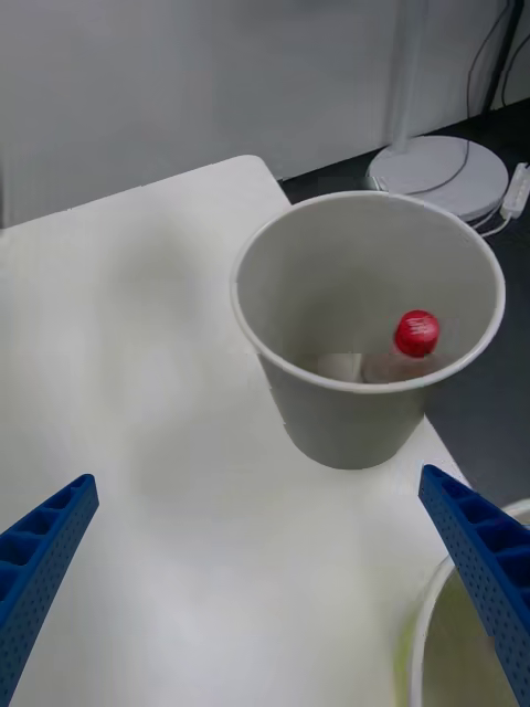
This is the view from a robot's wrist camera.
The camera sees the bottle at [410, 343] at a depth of 13 inches.
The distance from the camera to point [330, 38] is 62 inches.
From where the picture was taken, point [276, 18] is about 57 inches away.
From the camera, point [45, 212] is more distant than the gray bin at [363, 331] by 44 inches.
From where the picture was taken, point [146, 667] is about 16 inches away.
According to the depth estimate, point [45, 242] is 30 inches from the camera.
